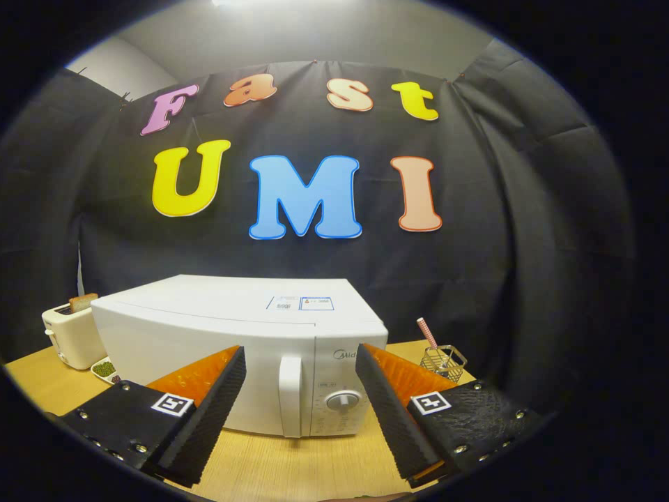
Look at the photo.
Question: Compare the depth of the surface at column 489, row 243 and the round dial at column 342, row 399. Which is farther? Use a full sentence.
Answer: In terms of distance to the camera, between the surface at column 489, row 243 and the round dial at column 342, row 399 the larger belongs to the surface at column 489, row 243.

Question: Where along the depth axis is the white microwave at column 242, row 341, counting from the camera? Report lengths in cm. Use a full sentence.
Answer: The photo places the white microwave at column 242, row 341 at a depth of 18.6 cm.

Question: Calculate the distance from the round dial at column 342, row 399 to the white microwave at column 242, row 341. Report lengths in cm. Use a full sentence.
Answer: The straight-line distance between the round dial at column 342, row 399 and the white microwave at column 242, row 341 is 13.3 cm.

Question: What is the range offset of the surface at column 468, row 207 behind the surface at column 263, row 401? Report lengths in cm. Use a full sentence.
Answer: Compared with the surface at column 263, row 401, the surface at column 468, row 207 is farther from the lens by 46.2 cm.

Question: In this picture, how far from the camera is the surface at column 416, row 190? Report lengths in cm. Use a full sentence.
Answer: The surface at column 416, row 190 appears at a camera distance of 67.3 cm.

Question: How long would a straight line from the surface at column 394, row 203 to the surface at column 489, row 243 be? Report lengths in cm. Use a full sentence.
Answer: A straight line from the surface at column 394, row 203 to the surface at column 489, row 243 would be 36.4 cm long.

